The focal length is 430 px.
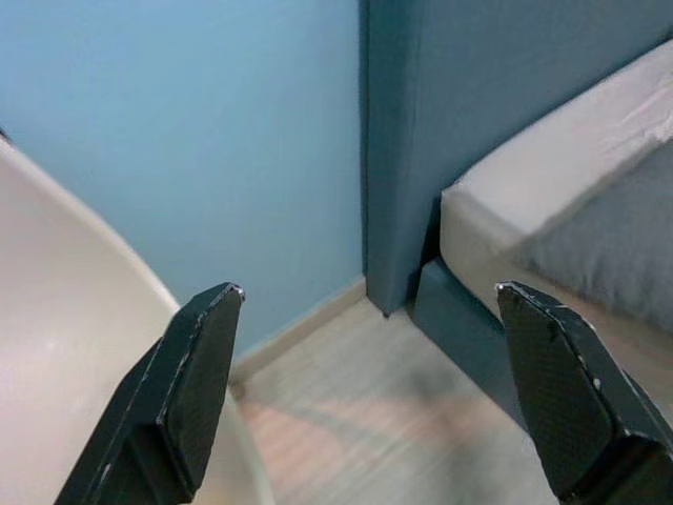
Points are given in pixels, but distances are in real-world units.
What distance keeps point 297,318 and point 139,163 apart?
1.573 ft

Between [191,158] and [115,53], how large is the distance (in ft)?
0.44

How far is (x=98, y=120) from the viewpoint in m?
0.39

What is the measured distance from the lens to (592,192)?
1.680ft

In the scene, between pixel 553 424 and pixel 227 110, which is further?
pixel 227 110

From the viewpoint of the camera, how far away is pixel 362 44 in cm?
52.0

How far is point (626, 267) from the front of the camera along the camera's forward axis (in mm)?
391

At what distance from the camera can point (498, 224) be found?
0.52m

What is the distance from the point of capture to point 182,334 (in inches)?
3.19

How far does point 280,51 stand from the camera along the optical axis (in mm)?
463

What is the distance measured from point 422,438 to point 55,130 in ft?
2.34

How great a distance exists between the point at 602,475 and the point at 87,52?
430 millimetres

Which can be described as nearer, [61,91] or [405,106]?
[61,91]

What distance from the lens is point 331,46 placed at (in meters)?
0.50

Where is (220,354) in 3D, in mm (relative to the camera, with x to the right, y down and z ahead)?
(-26, 22, 94)

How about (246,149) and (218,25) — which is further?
(246,149)

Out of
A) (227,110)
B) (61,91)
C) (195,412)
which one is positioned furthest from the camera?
(227,110)

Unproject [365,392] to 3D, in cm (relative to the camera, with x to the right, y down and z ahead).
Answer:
(4.8, 27.0, 82.1)

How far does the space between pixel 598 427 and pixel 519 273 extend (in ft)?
1.56

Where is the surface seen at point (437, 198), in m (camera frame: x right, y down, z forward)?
(0.150, -0.083, 0.657)

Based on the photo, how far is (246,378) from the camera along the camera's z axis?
2.761 feet

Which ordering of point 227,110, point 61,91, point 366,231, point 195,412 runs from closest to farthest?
1. point 195,412
2. point 61,91
3. point 227,110
4. point 366,231

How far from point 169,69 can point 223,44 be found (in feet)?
0.19
